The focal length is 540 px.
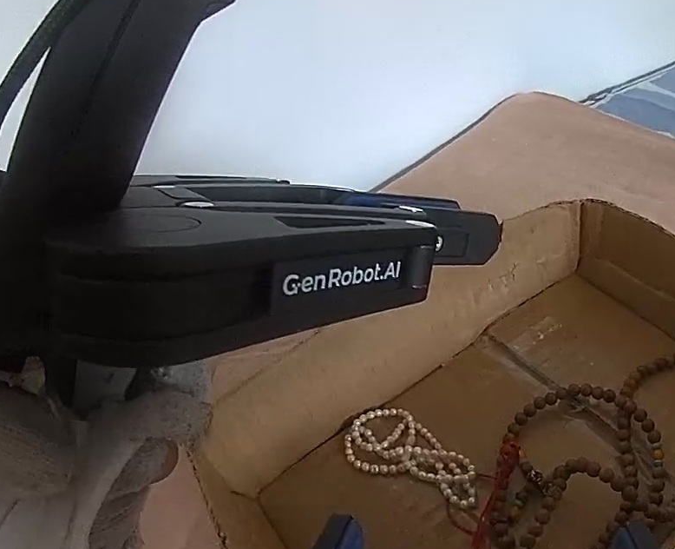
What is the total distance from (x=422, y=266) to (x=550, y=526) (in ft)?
0.53

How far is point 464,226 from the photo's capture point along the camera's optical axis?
0.556 ft

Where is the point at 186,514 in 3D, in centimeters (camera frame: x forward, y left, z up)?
(27.3, 9.2, -12.7)

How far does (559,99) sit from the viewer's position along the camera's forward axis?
20.27 inches

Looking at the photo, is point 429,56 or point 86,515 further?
point 429,56

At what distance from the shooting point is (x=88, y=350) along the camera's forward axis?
0.08m

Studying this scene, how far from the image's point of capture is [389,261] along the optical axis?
0.342 feet

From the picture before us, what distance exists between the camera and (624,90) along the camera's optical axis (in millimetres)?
604

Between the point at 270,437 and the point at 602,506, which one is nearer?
the point at 602,506

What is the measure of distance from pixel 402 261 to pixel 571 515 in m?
0.17

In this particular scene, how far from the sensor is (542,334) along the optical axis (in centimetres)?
28.7

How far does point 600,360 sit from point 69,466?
0.850ft

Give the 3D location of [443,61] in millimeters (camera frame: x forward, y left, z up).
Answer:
(474, -88, 205)

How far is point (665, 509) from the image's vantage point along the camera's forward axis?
0.610ft

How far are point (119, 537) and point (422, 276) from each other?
107 millimetres

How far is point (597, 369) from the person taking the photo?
259mm

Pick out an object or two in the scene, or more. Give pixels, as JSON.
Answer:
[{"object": "white pearl strand", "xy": [409, 452]}]

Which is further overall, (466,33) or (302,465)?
(466,33)
